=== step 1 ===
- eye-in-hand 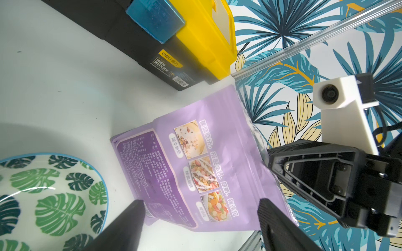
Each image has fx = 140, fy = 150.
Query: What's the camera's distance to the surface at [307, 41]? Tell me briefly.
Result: The camera depth at the surface at [307, 41] is 62.3 cm.
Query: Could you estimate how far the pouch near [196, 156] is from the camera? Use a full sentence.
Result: Seen from the camera, the pouch near [196, 156] lies at a depth of 16.5 cm.
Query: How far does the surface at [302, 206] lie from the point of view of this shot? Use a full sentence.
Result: From the viewpoint of this photo, the surface at [302, 206] is 57.4 cm away.
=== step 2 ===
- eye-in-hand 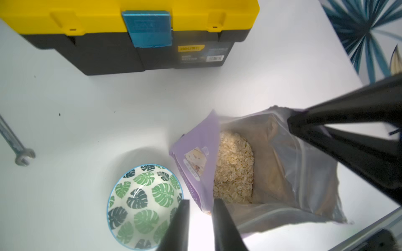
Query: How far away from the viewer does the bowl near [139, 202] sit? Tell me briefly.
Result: The depth of the bowl near [139, 202] is 27.2 cm.
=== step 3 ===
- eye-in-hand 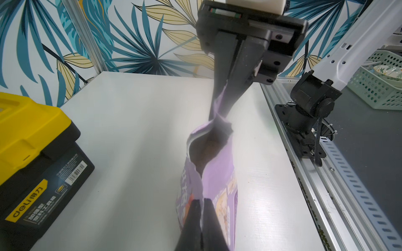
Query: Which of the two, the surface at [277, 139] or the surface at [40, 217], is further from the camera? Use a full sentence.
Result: As for the surface at [277, 139] and the surface at [40, 217], the farther away is the surface at [277, 139].
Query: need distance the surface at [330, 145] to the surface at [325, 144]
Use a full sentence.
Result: The distance from the surface at [330, 145] to the surface at [325, 144] is 1.3 cm.
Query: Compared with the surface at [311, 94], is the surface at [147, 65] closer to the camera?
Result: No
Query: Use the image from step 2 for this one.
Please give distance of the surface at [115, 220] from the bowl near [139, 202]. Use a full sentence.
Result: The Euclidean distance from the surface at [115, 220] to the bowl near [139, 202] measures 4.9 cm.
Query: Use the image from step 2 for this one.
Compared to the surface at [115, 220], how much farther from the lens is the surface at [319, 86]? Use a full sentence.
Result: With the surface at [115, 220] set to zero depth, the surface at [319, 86] sits at 18.9 cm.
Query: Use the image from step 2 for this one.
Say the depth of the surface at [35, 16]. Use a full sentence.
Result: Along the camera's viewing axis, the surface at [35, 16] is 17.1 cm out.
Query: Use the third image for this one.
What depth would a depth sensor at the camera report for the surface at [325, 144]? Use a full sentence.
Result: Looking through the camera, the surface at [325, 144] is about 39.5 cm away.
